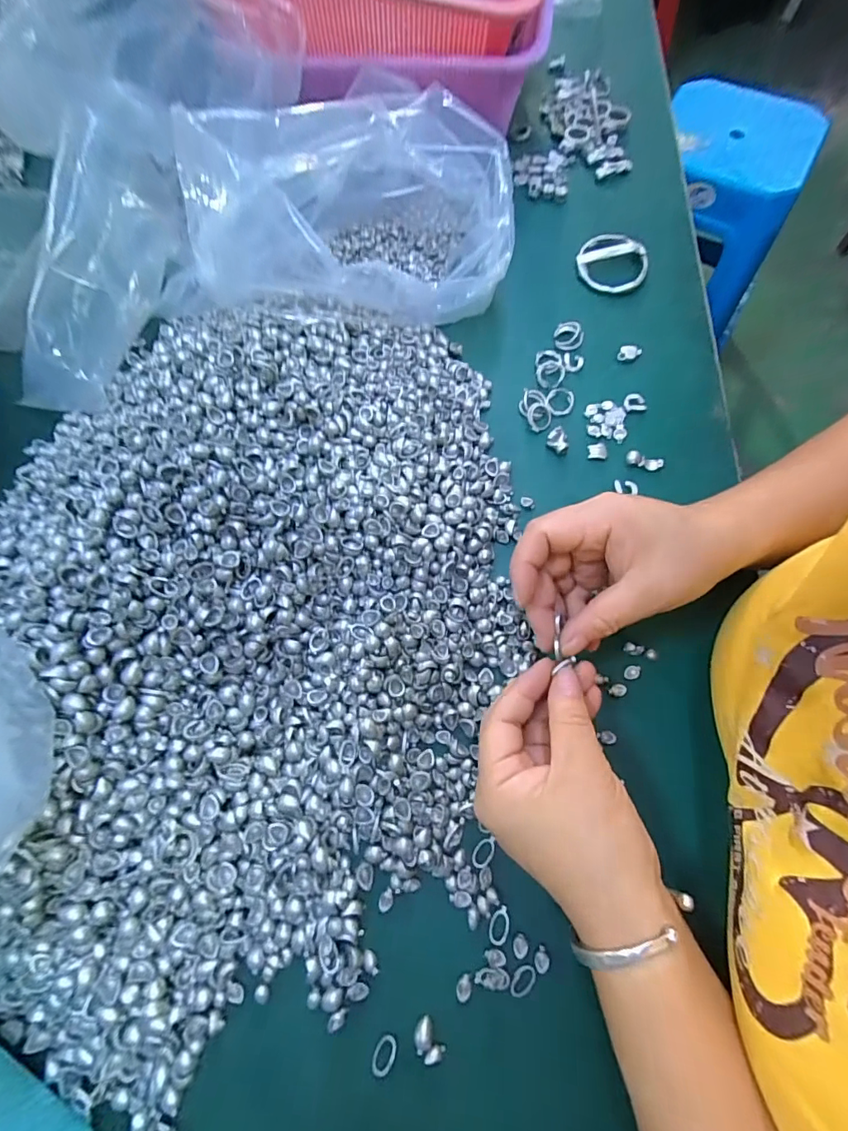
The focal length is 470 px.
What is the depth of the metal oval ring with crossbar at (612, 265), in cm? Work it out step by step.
Edges: (575, 265), (649, 265)
Real span ≈ 6.5 cm
Span in the image = 649 - 575 = 74 px
Depth = focal length × real span / span in the image = 470 × 6.5 / 74 = 41.3 cm
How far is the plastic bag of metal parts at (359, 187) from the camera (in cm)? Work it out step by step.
Edges: (184, 206), (513, 206)
Real span ≈ 25.6 cm
Span in the image = 513 - 184 = 329 px
Depth = focal length × real span / span in the image = 470 × 25.6 / 329 = 36.6 cm
